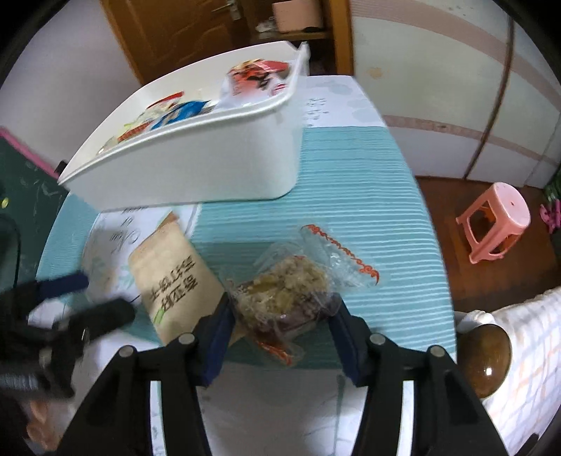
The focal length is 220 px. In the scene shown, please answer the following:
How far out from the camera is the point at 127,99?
24.6 cm

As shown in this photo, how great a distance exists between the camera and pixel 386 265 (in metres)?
0.131

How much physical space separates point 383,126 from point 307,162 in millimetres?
113

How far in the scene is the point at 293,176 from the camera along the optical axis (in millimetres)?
159

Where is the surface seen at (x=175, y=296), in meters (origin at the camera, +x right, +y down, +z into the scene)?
(-0.071, 0.037, 0.131)

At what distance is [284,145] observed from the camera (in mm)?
125

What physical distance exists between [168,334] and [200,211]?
0.110 meters

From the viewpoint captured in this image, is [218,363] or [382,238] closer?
[218,363]

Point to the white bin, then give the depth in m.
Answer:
[196,168], 0.141 m

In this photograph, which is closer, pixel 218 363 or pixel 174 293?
pixel 218 363

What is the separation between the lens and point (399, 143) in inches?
31.23

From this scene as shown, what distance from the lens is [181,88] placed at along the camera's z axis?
0.898 feet

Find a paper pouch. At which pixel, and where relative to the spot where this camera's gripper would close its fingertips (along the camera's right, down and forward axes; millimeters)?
(171, 277), offset (-80, -11, 10)

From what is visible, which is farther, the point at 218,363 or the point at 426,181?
the point at 426,181

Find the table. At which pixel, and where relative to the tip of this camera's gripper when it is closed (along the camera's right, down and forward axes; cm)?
(368, 196), offset (6.9, -7.2, 3.0)

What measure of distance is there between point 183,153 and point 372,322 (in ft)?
0.537

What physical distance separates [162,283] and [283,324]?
0.323 feet

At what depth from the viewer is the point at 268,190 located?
0.524 feet

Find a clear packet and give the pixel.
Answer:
(291, 291)

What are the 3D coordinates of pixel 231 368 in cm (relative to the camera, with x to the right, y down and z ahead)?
(-3.1, 8.0, 11.6)

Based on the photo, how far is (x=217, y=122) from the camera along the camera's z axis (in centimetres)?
10.1
